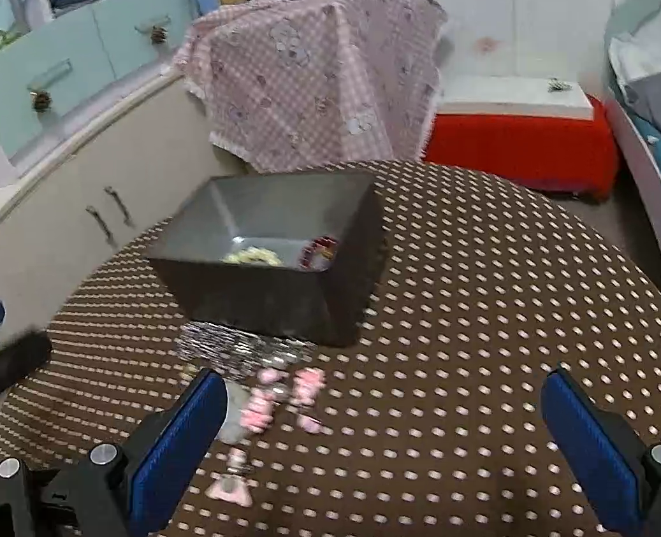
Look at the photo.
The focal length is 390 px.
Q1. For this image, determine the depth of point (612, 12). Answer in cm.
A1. 94.0 centimetres

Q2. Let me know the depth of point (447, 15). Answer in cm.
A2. 117.7 centimetres

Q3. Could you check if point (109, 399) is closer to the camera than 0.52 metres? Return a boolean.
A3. true

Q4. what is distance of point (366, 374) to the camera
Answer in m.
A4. 0.222 metres

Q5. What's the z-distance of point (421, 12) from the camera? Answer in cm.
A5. 108.2 centimetres

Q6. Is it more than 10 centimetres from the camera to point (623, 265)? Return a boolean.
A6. true

